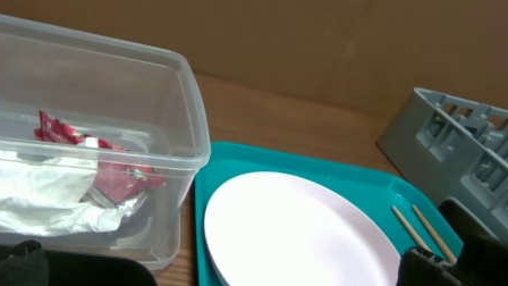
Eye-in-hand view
Please report the distance between the fingertips and the white tissue. 21 cm.
